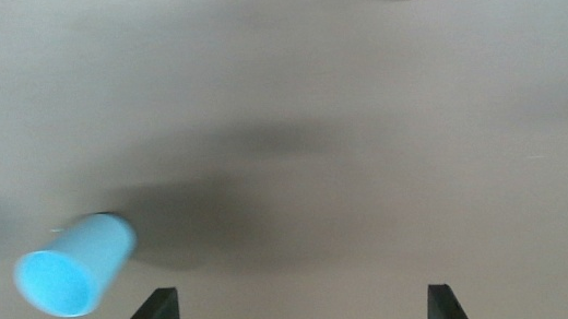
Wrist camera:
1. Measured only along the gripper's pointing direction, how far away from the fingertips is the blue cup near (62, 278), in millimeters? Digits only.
245
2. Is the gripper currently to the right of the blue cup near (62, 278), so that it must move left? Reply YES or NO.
YES
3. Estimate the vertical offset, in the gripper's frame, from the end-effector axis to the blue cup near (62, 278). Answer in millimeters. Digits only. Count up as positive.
-109
